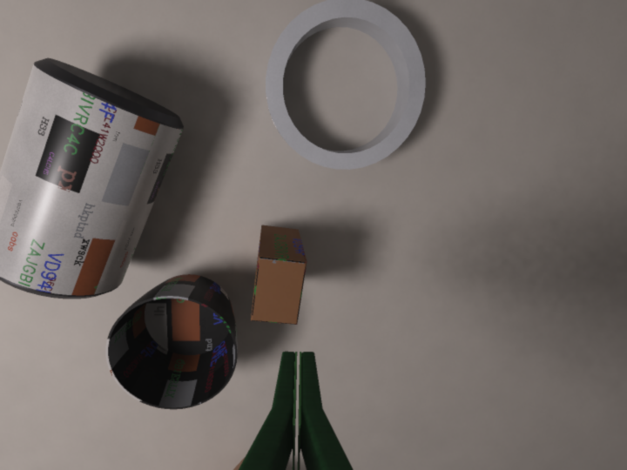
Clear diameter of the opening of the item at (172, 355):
7.3 cm
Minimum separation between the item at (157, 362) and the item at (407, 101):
10.3 cm
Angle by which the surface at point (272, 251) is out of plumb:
0 deg
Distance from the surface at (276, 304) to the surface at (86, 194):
10.9 cm
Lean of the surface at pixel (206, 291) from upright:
8 deg
